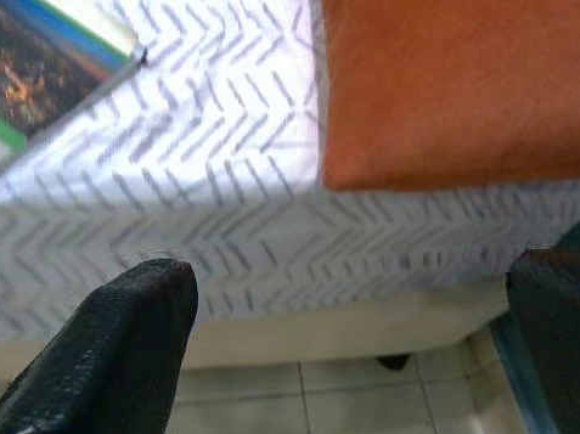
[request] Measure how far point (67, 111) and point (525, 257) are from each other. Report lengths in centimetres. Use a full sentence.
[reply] The actual distance between point (67, 111) and point (525, 257) is close to 29.5 cm.
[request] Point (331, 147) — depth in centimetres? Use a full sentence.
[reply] By my estimate, point (331, 147) is 31.3 cm from the camera.
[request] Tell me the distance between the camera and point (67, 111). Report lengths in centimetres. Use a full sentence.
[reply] The camera's distance to point (67, 111) comes out to 31.4 cm.
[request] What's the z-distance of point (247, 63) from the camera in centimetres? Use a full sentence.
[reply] Relative to the camera, point (247, 63) sits at a depth of 36.9 cm.
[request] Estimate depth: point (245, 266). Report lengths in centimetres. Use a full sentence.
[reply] The distance from the camera to point (245, 266) is 38.9 cm.
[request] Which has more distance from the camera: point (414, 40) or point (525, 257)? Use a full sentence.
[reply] Given point (525, 257) and point (414, 40), the farther one from the lens is point (414, 40).
